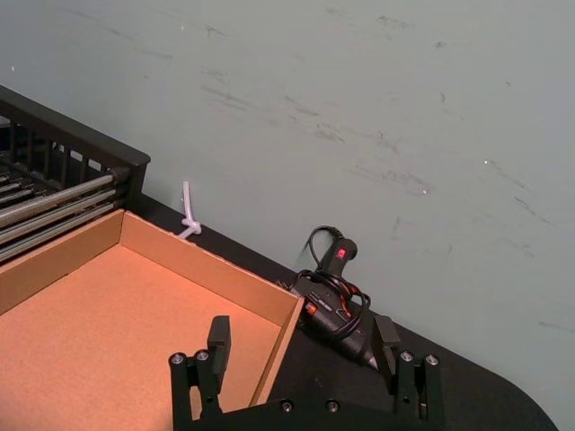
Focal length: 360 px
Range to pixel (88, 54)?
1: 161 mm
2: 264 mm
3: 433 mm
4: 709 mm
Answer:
3
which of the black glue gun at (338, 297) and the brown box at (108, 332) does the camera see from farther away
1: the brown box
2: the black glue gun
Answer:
2
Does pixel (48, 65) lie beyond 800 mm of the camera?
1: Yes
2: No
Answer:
2
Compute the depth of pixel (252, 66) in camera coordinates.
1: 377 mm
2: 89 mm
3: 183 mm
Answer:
1
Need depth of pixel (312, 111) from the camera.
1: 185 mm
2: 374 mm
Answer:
2
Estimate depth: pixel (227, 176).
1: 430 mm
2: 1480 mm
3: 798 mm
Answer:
1
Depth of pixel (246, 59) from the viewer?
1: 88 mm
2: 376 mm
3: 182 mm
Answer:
2
